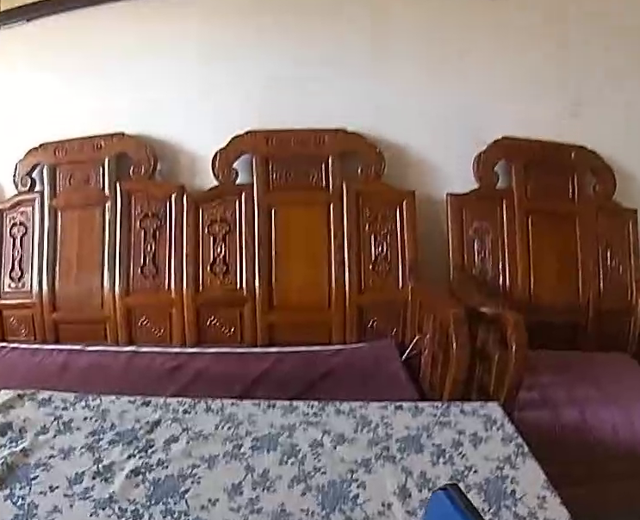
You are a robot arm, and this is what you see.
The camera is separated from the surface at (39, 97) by 1.62 m.
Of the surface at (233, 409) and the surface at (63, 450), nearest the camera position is the surface at (63, 450).
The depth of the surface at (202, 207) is 1.62 m.
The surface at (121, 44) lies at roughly 1.60 m from the camera.
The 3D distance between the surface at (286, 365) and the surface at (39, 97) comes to 1.25 m.
